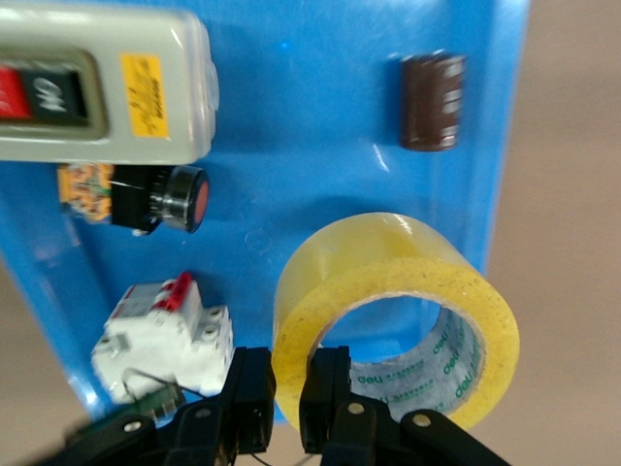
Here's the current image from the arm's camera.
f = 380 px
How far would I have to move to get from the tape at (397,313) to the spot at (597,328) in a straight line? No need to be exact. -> 164 mm
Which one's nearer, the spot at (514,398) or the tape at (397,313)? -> the tape at (397,313)
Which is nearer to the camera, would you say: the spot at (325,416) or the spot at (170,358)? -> the spot at (325,416)
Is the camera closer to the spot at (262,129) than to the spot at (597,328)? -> yes
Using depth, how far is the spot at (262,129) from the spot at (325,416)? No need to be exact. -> 147 mm
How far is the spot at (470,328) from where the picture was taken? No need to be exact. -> 148 mm
